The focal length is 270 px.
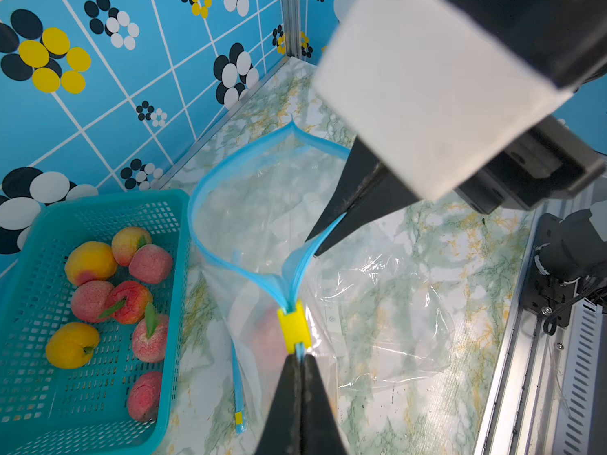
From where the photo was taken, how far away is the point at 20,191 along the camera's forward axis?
0.418 m

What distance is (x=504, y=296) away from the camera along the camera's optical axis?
1.644 ft

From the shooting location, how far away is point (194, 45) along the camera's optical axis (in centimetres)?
55.4

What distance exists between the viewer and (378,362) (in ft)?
1.502

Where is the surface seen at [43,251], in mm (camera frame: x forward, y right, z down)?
(449, -440, 38)

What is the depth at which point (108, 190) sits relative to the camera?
0.546 m

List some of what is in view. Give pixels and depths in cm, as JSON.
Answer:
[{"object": "slider", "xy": [293, 327], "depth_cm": 10.1}]

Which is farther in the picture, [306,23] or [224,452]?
[306,23]

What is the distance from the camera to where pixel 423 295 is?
50.3 centimetres

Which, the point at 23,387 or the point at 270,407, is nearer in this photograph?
the point at 270,407

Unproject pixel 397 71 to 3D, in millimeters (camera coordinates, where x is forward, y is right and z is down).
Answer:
(55, 19, -30)

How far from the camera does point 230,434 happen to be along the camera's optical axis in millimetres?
415

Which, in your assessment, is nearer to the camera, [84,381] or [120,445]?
[120,445]

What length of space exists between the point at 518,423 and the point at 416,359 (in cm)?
15.3

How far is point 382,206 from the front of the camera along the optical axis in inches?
4.94

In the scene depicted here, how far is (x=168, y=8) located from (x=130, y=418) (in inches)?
25.48

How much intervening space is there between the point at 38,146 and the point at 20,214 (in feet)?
0.371

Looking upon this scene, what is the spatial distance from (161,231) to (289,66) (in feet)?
1.866
